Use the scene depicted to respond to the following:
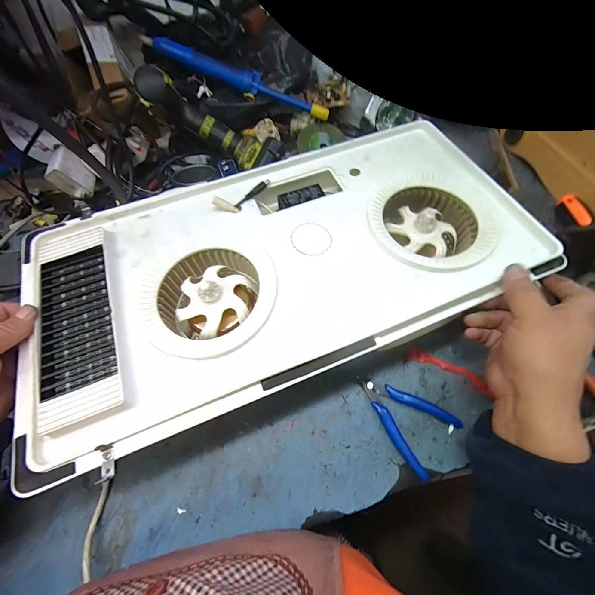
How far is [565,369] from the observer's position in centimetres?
22.4

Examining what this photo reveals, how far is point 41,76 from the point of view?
1.210ft

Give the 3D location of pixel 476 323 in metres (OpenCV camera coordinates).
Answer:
(0.198, 0.028, 0.296)

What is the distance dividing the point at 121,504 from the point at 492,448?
38.9cm

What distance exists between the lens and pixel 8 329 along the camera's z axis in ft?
0.86

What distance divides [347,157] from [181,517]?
1.630ft

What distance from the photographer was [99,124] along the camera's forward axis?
0.41m

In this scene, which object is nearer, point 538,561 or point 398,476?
point 538,561

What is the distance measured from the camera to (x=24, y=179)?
17.02 inches

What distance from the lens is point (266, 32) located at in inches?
18.94

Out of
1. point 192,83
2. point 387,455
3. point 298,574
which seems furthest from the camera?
point 192,83

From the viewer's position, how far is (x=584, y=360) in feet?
0.74

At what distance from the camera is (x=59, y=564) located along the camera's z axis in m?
0.28

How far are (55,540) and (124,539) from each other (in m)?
0.07

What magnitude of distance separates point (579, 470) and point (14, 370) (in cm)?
51.4

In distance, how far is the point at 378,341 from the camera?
0.898 ft

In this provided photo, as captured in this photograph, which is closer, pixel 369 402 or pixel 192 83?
pixel 369 402

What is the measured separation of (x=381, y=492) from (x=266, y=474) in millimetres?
129

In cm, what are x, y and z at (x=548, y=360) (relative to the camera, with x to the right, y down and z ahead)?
(21.6, 5.4, 23.1)

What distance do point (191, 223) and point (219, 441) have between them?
0.893 ft

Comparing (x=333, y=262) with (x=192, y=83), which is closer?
(x=333, y=262)

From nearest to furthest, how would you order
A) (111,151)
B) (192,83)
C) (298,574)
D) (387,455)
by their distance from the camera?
(298,574)
(387,455)
(111,151)
(192,83)

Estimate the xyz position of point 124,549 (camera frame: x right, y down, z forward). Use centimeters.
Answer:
(-18.0, 26.2, 27.9)
